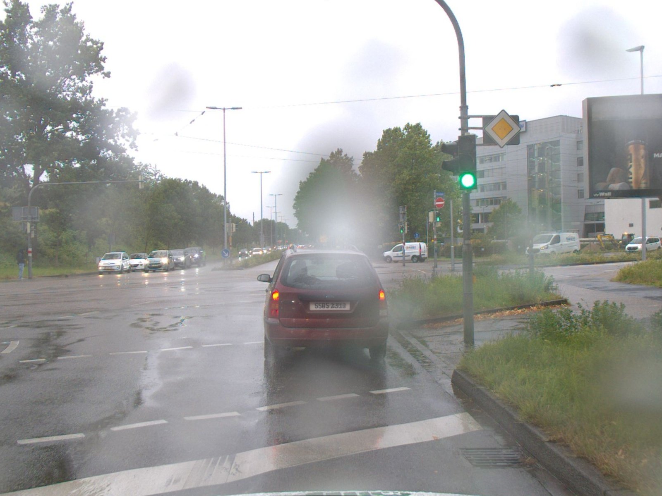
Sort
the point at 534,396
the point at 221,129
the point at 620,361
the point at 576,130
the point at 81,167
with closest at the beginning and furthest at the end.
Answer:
1. the point at 534,396
2. the point at 620,361
3. the point at 576,130
4. the point at 221,129
5. the point at 81,167

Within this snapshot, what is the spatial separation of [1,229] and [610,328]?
61933mm

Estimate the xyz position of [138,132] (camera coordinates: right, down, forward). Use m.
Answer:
(-17.08, -9.72, 58.97)

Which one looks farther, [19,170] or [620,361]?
[19,170]

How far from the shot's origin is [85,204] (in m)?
52.1

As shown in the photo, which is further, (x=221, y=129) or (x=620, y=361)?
(x=221, y=129)

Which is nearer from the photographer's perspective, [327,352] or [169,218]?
[327,352]

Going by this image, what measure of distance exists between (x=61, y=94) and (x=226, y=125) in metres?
21.6

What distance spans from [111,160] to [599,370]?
2254 inches

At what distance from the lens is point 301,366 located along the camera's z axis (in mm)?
8314

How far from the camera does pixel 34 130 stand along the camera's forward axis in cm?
5828

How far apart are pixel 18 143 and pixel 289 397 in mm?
49967

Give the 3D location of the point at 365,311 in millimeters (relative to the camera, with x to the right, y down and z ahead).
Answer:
(419, 739, 8192)

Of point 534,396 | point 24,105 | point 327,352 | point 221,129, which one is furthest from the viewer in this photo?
point 24,105

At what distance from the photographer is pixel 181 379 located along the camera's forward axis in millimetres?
7684

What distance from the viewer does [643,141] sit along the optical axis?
1958 cm

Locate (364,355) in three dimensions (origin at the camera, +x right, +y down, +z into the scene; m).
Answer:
(0.41, 1.25, 8.16)

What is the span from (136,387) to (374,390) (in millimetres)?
2726

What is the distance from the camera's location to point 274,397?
7872 millimetres

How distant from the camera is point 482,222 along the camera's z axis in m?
10.5

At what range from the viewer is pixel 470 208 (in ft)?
34.5

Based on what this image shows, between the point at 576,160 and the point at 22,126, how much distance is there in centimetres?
5470

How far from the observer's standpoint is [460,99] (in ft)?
34.0
